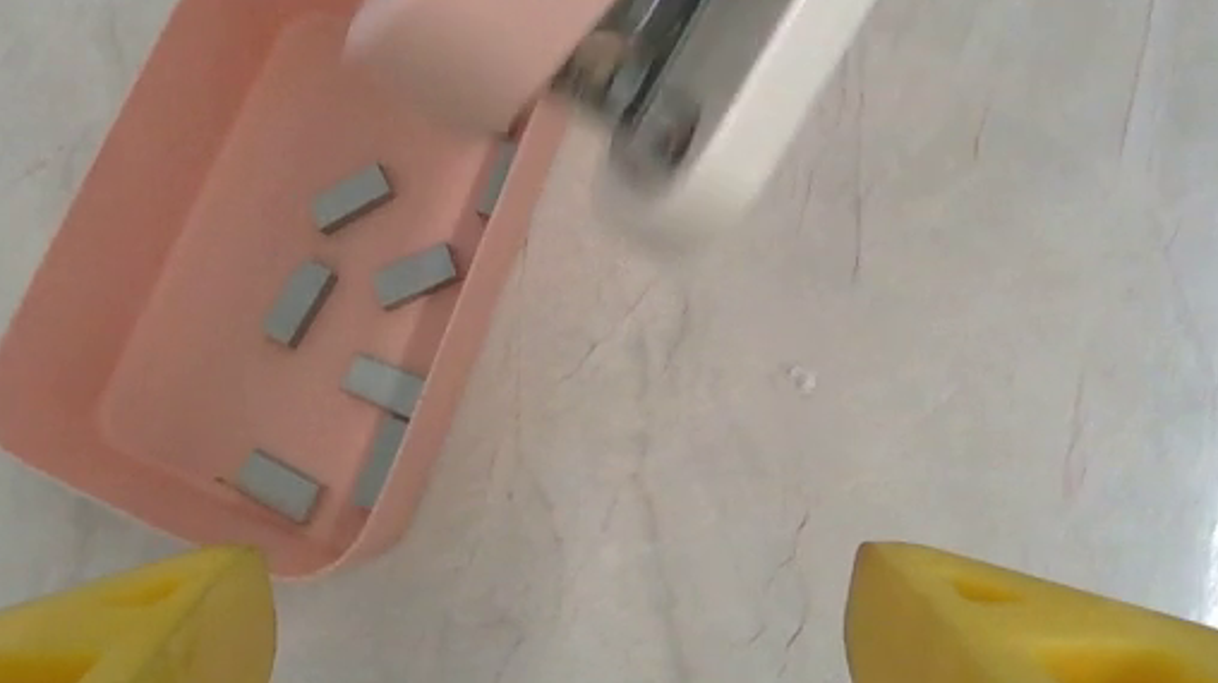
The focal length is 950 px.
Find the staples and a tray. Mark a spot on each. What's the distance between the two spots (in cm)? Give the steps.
Staples: pixel (415, 276), depth: about 29.3 cm
Tray: pixel (113, 312), depth: about 30.4 cm
Offset in the image plane: about 10.1 cm
Depth offset = 30.4 - 29.3 = 1.1 cm
Total distance = sqrt(offset in the image plane^2 + depth offset^2) = sqrt(10.1^2 + 1.1^2) = 10.2 cm
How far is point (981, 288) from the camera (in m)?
0.26
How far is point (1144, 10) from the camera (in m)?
0.28
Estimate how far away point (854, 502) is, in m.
0.25
